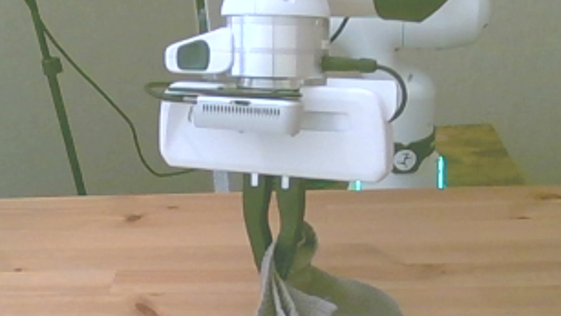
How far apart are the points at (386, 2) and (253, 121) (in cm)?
14.9
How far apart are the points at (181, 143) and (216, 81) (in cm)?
6.7
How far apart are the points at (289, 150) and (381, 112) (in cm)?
8.0
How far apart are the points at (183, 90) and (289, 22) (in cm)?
11.2
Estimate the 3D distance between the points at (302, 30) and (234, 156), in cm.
11.9
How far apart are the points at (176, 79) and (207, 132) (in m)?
0.050
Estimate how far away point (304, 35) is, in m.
0.544
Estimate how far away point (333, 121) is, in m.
0.565
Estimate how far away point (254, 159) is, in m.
0.593
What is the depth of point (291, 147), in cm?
57.9
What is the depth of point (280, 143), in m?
0.582
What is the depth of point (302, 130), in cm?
57.3
